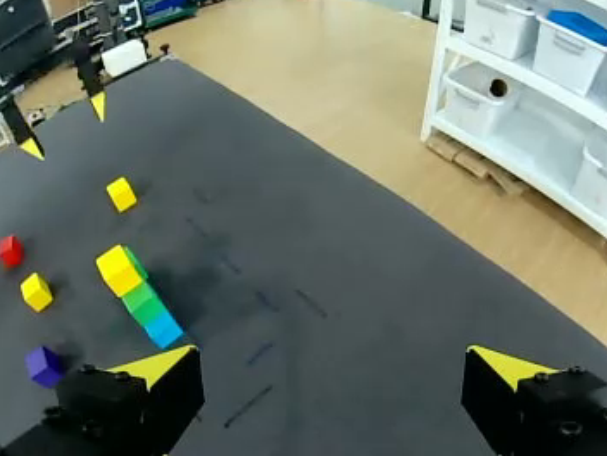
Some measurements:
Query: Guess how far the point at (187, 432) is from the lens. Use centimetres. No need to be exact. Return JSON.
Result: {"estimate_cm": 29}
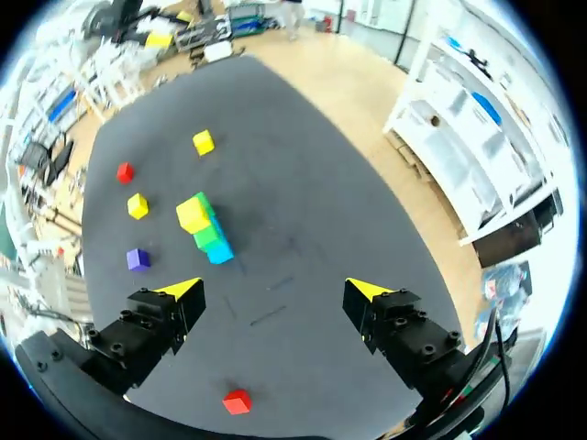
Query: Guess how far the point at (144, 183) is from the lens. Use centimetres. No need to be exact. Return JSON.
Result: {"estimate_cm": 34}
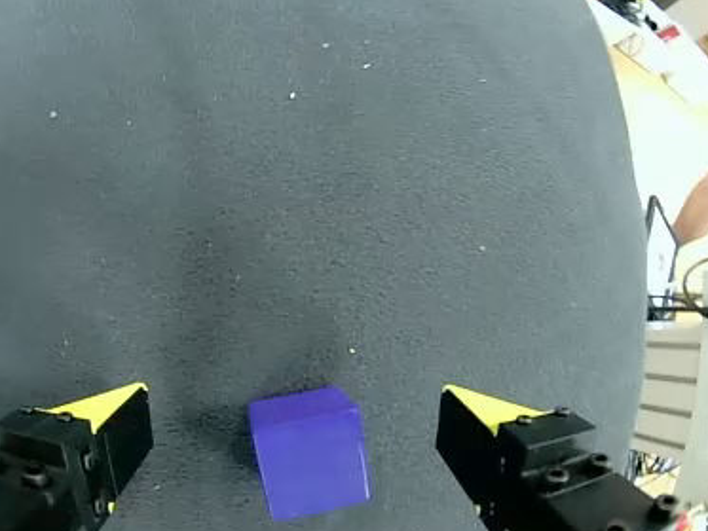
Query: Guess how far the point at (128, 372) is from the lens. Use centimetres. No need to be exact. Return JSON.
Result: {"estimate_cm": 11}
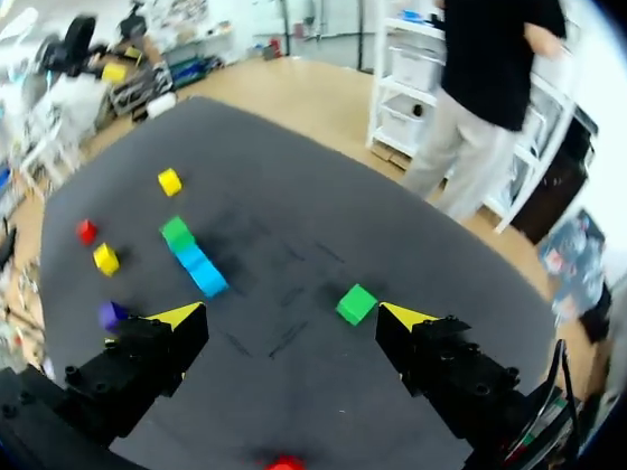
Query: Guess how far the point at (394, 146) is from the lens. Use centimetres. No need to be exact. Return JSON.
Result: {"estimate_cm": 144}
